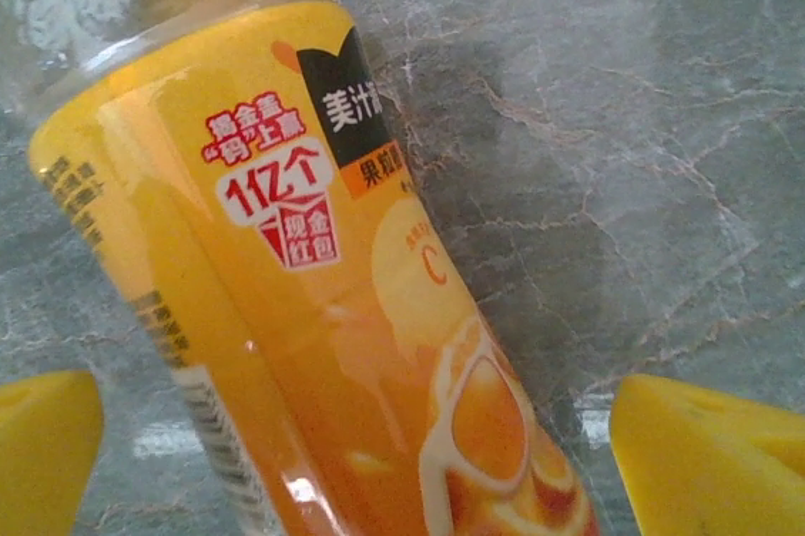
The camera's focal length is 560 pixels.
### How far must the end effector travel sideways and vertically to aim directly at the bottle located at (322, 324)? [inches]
Needs 0.2 in left and 0.7 in up to point at the bottle located at (322, 324).

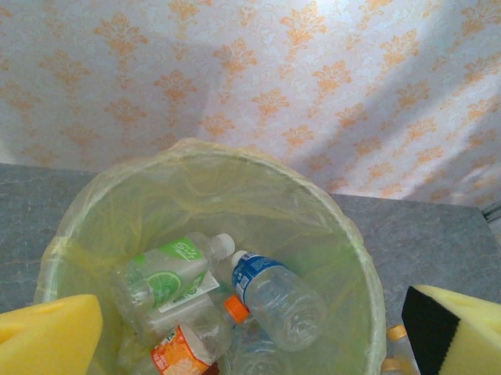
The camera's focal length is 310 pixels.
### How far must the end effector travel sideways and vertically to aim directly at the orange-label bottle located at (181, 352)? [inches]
Needs 2.9 in left and 9.2 in down to point at the orange-label bottle located at (181, 352).

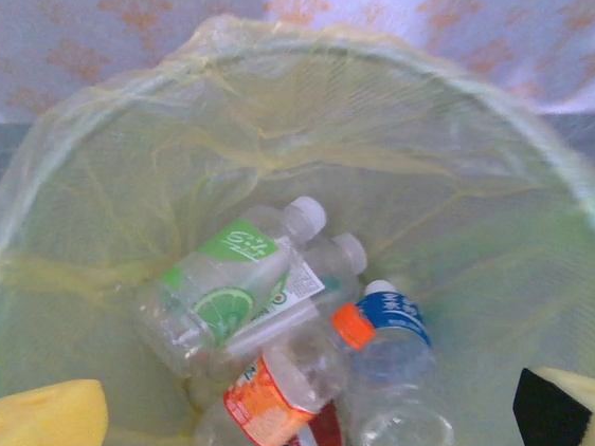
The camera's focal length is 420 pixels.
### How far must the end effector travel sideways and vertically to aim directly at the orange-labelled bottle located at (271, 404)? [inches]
Needs 1.0 in left and 6.0 in down to point at the orange-labelled bottle located at (271, 404).

